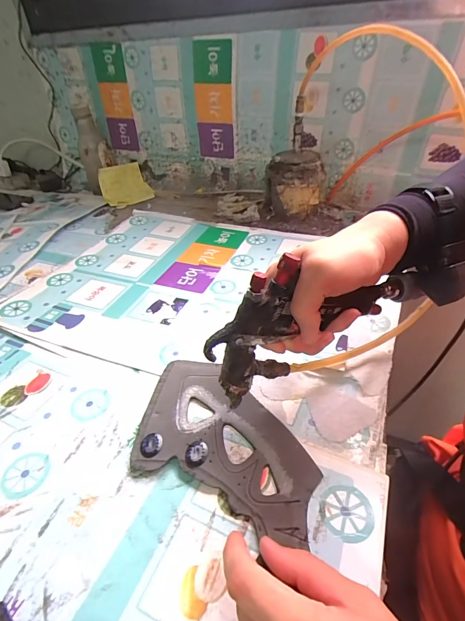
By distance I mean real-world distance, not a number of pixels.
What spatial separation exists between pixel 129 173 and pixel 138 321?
54.0cm

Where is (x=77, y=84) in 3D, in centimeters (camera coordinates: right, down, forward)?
(-37.1, -53.9, 79.7)

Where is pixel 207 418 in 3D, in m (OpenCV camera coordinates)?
(-0.024, 0.107, 0.331)

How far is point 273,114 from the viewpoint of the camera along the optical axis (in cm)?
68.6

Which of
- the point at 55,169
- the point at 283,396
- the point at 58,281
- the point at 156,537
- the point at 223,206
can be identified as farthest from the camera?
the point at 55,169

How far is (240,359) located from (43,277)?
42.8 centimetres

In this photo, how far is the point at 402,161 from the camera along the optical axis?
0.644m

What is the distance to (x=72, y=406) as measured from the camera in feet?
1.157

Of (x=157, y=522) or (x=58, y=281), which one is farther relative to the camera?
(x=58, y=281)

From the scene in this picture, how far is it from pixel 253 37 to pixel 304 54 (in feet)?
0.332

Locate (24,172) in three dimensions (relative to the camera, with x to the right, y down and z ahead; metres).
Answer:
(-0.602, -0.399, 0.965)

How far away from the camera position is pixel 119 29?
27.04 inches

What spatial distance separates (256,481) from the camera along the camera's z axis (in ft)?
0.911

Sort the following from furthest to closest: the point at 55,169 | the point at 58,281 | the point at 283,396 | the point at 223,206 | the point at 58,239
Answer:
the point at 55,169, the point at 223,206, the point at 58,239, the point at 58,281, the point at 283,396

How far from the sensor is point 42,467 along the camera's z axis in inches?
11.80

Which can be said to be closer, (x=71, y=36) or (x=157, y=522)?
(x=157, y=522)

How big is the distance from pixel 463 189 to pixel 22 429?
47.6 cm

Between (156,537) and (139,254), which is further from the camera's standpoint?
(139,254)

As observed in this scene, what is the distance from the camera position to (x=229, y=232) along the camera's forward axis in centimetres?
66.0

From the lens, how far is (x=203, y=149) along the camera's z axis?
78.0 centimetres

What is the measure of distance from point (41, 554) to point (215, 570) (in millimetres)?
130

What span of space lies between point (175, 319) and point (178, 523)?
0.825 feet

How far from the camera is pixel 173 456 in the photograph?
11.62 inches
